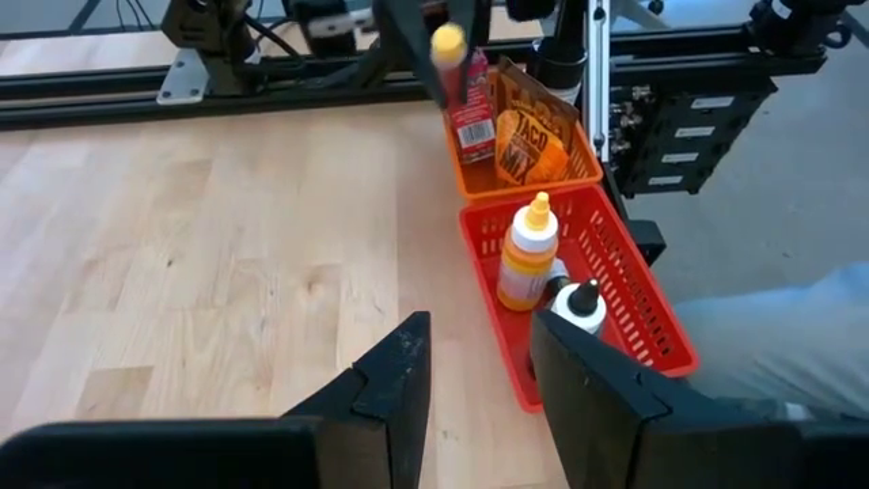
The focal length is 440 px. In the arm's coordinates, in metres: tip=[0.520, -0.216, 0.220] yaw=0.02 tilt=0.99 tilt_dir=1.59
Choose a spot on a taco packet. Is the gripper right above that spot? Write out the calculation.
Taco packet: at (523, 143)
Where the gripper would land: (457, 478)
Gap right in the image ≈ 0.057 m
Gap up in the image ≈ 0.226 m
Image right, in the arm's axes = (cos(yaw), sin(yaw)) = (cos(0.02), sin(0.02)) = (1.000, 0.020)
Image up, in the arm's axes = (-sin(yaw), cos(yaw)) = (-0.020, 1.000)
Move = gap right · image right + gap up · image up = 0.057 · (1.000, 0.020) + 0.226 · (-0.020, 1.000) = (0.052, 0.227) m
New position = tip + move = (0.520, -0.216) + (0.052, 0.227) = (0.572, 0.011) m
Length of the move = √(0.052² + 0.227²) = 0.233 m
Lined up (within 0.02 m)? 0.233 ≥ 0.02, so no
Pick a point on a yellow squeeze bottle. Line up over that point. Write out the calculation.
Yellow squeeze bottle: at (527, 254)
Where the gripper would land: (457, 478)
Gap right in the image ≈ 0.044 m
Gap up in the image ≈ 0.110 m
Image right, in the arm's axes = (cos(yaw), sin(yaw)) = (cos(0.02), sin(0.02)) = (1.000, 0.020)
Image up, in the arm's axes = (-sin(yaw), cos(yaw)) = (-0.020, 1.000)
Move = gap right · image right + gap up · image up = 0.044 · (1.000, 0.020) + 0.110 · (-0.020, 1.000) = (0.042, 0.111) m
New position = tip + move = (0.520, -0.216) + (0.042, 0.111) = (0.562, -0.105) m
Length of the move = √(0.042² + 0.111²) = 0.119 m
Lined up to begin with (within 0.02 m)? 0.119 ≥ 0.02, so no
